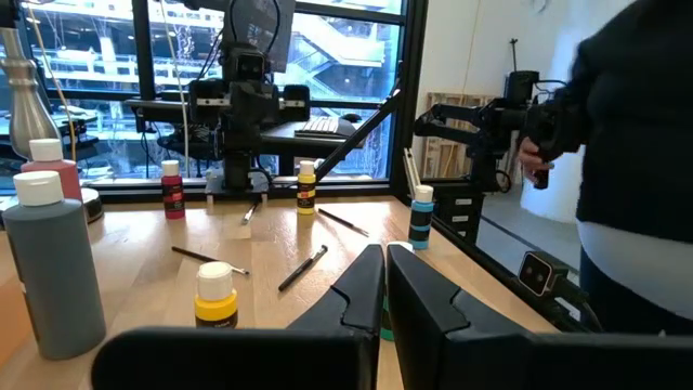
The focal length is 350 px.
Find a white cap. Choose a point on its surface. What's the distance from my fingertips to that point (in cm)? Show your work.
Where the fingertips would meet: at (382, 260), depth ≈ 11.0 cm
White cap: at (37, 184), depth ≈ 26.9 cm
Ahead = object depth - fingertip depth = 26.9 - 11.0 = 15.9 cm
Right of the fingertips ≈ -25.2 cm
Down from the fingertips ≈ -3.0 cm
Total distance = √(ahead² + right² + down²) = √(15.9² + (-25.2)² + (-3.0)²) = 29.9 cm
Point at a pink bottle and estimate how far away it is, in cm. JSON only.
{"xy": [47, 147], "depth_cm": 39.3}
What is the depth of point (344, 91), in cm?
363.5
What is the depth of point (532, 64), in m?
3.647
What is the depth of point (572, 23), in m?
3.297
